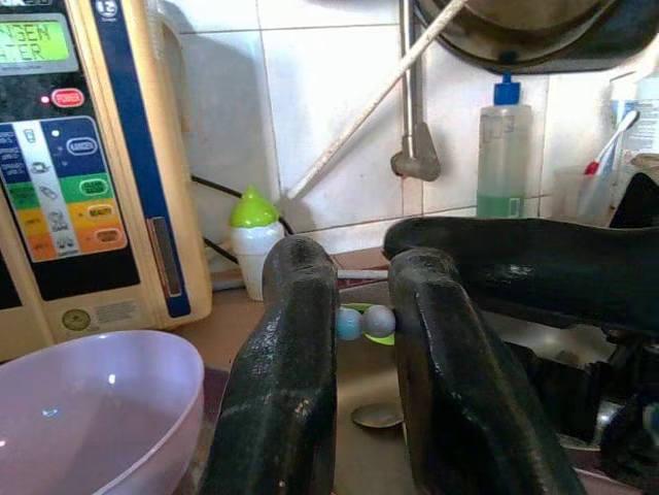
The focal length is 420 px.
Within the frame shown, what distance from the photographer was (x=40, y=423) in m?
0.23

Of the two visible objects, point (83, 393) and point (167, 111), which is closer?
point (83, 393)

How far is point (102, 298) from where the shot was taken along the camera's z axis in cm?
32.3

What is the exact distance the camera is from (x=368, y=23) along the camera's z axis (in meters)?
0.49

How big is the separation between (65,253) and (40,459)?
0.14 m

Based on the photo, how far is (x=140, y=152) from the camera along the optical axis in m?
0.30

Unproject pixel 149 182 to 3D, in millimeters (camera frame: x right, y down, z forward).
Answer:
(-139, -49, 310)

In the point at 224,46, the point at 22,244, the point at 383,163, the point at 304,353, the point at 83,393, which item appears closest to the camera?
the point at 304,353

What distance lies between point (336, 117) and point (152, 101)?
251mm

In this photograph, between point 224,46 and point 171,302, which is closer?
point 171,302

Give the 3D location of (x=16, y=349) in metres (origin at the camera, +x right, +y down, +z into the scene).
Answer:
(-0.245, 0.078, 0.316)

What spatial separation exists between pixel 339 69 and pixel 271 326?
1.569 ft

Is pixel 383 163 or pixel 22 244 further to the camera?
pixel 383 163

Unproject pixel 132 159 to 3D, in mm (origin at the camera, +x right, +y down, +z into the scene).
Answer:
(-148, -64, 302)

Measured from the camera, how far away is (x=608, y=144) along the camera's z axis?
1.726 feet

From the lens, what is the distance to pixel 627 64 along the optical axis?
1.921 ft

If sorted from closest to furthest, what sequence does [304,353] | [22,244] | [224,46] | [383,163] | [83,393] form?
[304,353] → [83,393] → [22,244] → [224,46] → [383,163]

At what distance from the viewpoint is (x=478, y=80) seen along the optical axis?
547 mm

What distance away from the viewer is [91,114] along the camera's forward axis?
28.6 cm

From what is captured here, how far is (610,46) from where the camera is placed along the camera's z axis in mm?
538

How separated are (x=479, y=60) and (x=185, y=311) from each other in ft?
1.47

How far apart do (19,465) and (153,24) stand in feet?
0.94

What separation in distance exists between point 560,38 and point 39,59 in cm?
53.6
